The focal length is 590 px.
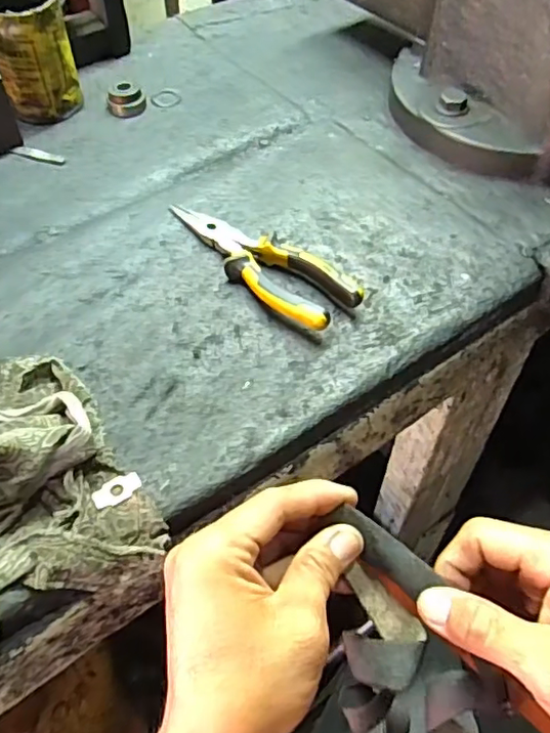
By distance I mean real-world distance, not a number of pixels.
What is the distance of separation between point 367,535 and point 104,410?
0.208 meters

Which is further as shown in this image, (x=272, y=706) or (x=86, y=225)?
(x=86, y=225)

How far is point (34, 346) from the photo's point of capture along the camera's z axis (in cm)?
45.3

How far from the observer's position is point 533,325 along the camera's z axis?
55.3cm

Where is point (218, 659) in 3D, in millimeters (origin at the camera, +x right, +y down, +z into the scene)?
(-24, 125, 258)

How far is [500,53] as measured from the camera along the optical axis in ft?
1.729

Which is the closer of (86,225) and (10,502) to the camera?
(10,502)

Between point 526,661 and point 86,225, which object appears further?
point 86,225

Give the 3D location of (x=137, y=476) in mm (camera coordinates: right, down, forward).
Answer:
(-90, 72, 390)

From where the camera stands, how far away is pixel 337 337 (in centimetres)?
45.5

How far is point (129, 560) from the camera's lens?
0.370 m

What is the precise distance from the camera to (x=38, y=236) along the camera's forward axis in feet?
1.695

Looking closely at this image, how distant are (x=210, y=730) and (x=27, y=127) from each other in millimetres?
593

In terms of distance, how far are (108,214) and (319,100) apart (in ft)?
0.918

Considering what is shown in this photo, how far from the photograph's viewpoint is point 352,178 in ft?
1.869

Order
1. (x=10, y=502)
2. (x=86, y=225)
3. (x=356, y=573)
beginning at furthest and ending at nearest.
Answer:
(x=86, y=225)
(x=10, y=502)
(x=356, y=573)

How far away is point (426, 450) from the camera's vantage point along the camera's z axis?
0.628 metres

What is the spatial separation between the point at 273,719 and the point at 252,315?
28.8 cm

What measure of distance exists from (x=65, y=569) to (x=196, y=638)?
12.3 cm

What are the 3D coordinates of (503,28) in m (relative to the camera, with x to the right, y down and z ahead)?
(0.196, -0.292, 0.510)

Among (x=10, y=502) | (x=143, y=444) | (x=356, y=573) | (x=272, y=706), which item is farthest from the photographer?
(x=143, y=444)

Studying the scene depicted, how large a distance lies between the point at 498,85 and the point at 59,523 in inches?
20.61

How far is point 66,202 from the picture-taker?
541 millimetres
